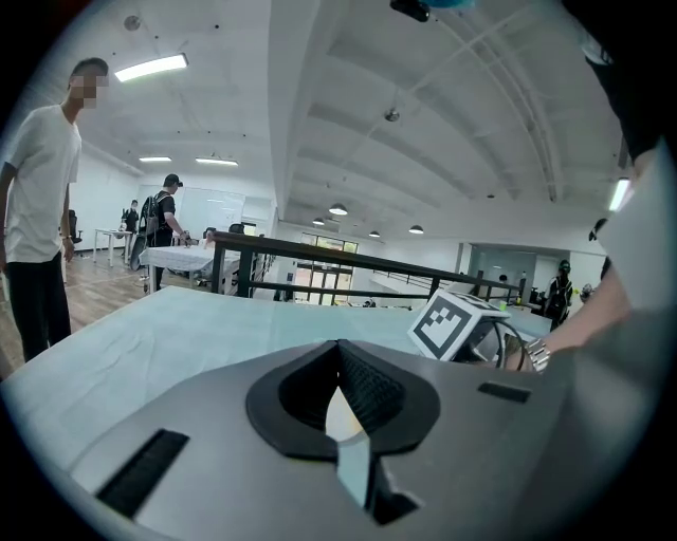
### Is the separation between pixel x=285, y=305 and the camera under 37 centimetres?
No

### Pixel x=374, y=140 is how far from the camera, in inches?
Maybe 111.4 inches.

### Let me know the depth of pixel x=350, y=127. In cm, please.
It's about 257.6 centimetres away.

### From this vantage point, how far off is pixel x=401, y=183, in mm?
That's 4222 millimetres.

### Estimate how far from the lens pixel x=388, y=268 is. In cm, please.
I'd estimate 99.9 centimetres.

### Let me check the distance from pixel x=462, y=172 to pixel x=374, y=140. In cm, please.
Around 242.5 centimetres.

